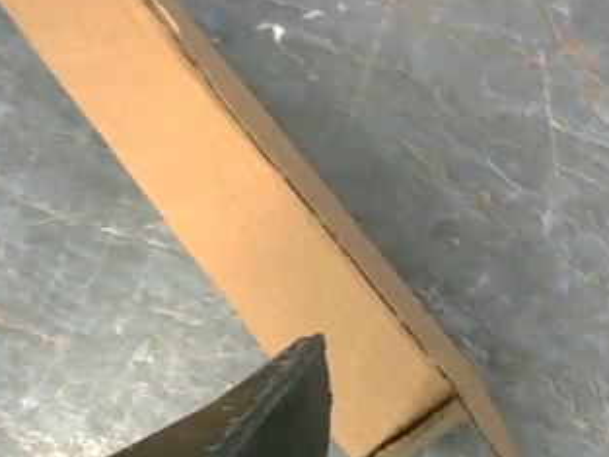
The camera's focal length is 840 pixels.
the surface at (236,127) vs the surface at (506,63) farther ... the surface at (506,63)
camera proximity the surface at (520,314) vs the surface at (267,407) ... the surface at (267,407)
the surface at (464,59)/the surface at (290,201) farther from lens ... the surface at (464,59)
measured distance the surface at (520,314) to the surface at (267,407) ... 24.3 centimeters
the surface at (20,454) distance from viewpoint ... 33.9 centimeters
